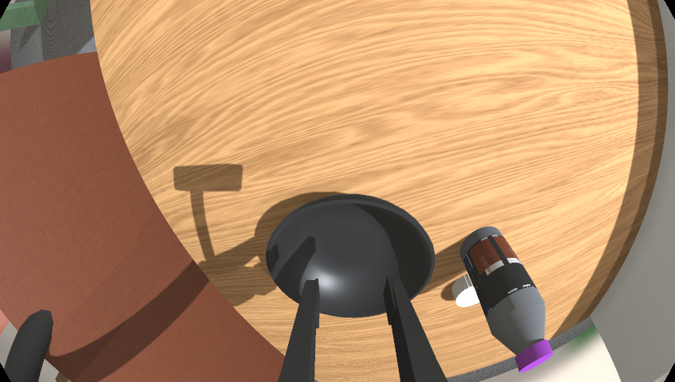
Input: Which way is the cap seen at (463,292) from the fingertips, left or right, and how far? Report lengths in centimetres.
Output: right by 14.4 centimetres
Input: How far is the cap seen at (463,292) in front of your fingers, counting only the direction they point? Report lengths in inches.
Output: 2.3 inches
